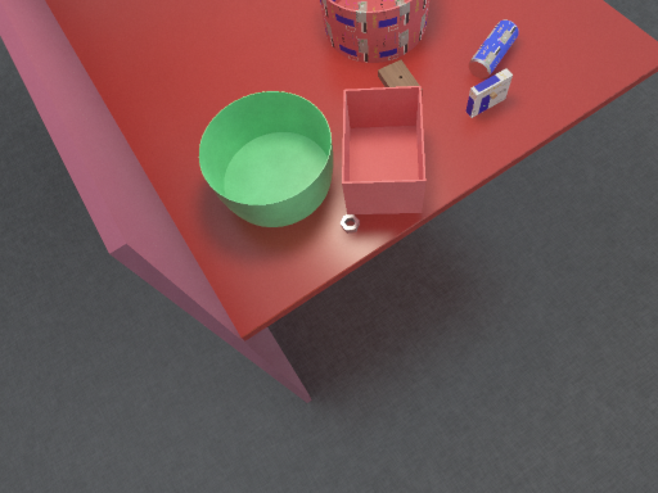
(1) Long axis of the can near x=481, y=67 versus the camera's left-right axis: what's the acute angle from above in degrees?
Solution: 55
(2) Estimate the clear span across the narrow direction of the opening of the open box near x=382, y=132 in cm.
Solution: 14
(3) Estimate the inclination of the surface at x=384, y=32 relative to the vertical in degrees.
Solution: 2
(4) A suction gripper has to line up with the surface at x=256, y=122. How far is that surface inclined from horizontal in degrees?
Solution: 82
